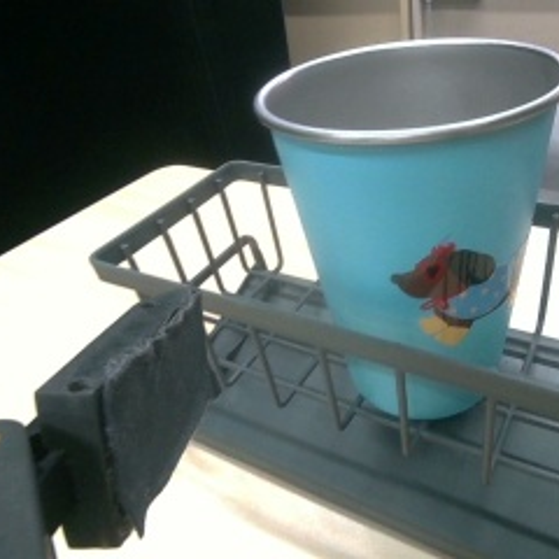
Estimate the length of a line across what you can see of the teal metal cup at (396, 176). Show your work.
Real size ≈ 7.3 cm
Edge pixels: (275, 145), (532, 212)
Size in the image = √((532 − 275)² + (212 − 145)²) = 266 px
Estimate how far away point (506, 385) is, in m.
0.127
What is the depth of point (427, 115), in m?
0.192
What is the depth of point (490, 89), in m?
0.176
